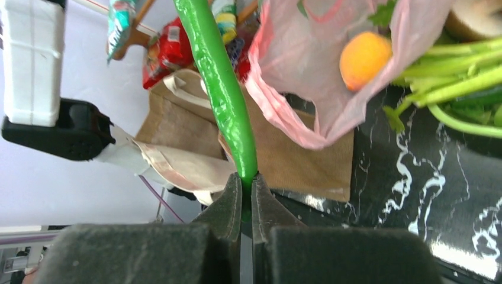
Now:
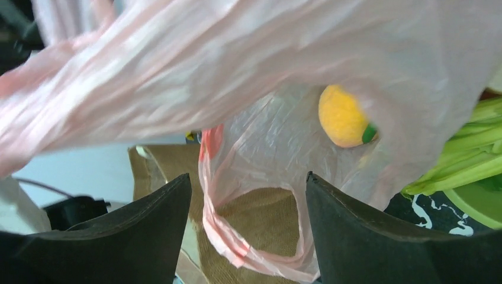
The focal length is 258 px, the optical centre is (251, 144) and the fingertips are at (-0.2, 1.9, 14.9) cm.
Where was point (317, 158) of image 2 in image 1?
[332, 95]
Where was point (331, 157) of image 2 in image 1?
[342, 100]
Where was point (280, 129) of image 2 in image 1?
[310, 63]
